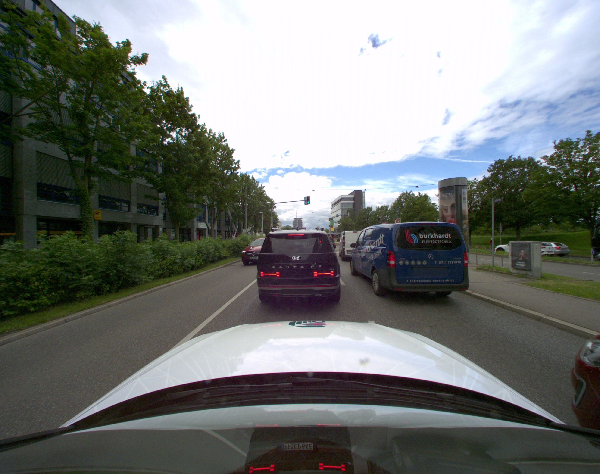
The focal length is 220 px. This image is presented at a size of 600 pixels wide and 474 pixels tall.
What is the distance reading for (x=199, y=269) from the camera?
11543mm

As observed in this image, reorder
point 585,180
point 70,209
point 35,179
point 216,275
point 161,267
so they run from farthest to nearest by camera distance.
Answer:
point 585,180 > point 70,209 > point 35,179 > point 216,275 > point 161,267

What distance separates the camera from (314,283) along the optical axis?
4.55 m

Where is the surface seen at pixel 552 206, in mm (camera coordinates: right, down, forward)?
(25789, -3039, 23351)

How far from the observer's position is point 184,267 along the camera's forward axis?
10.00 m

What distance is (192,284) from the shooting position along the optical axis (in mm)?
8079

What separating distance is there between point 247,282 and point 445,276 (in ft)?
19.1

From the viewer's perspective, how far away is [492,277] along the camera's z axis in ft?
24.5

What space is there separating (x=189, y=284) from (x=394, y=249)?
7.02 meters

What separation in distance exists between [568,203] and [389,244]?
3015 cm

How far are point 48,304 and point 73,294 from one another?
21.7 inches

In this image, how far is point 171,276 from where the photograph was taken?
369 inches

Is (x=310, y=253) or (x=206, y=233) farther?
(x=206, y=233)

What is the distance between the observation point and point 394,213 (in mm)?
63753

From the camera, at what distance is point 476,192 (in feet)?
106

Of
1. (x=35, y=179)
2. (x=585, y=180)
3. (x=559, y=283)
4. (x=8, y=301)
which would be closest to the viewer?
(x=8, y=301)

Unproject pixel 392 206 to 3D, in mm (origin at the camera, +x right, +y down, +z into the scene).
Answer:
(24424, -7898, 61769)

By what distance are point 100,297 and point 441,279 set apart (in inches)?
336

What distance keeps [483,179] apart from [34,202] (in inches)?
1825

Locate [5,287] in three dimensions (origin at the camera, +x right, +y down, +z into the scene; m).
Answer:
(-5.73, 0.99, 4.31)

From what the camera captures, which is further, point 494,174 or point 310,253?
point 494,174

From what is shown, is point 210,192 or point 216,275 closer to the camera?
point 216,275

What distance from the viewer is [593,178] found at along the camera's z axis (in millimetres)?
19642
